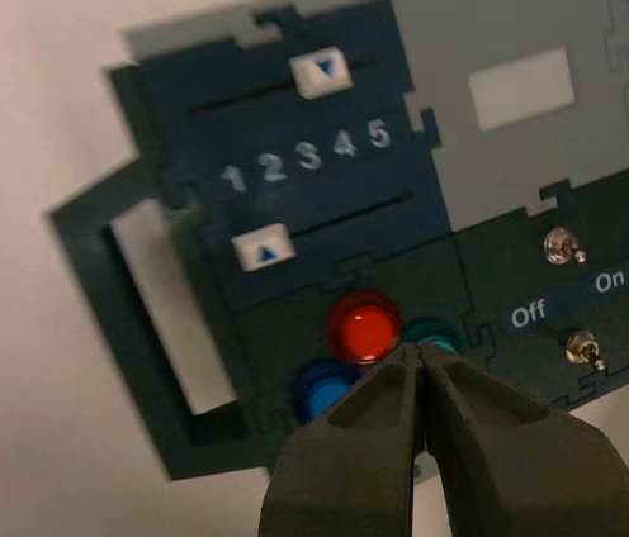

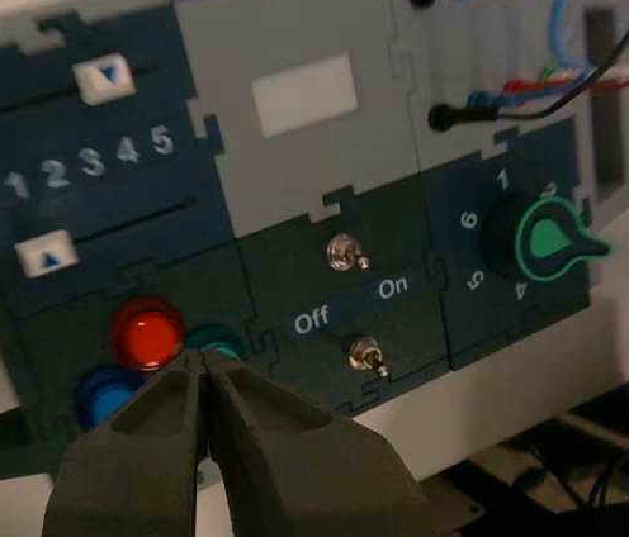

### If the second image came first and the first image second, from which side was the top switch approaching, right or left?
Left.

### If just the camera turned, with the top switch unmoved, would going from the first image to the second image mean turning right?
Yes.

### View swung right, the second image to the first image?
No.

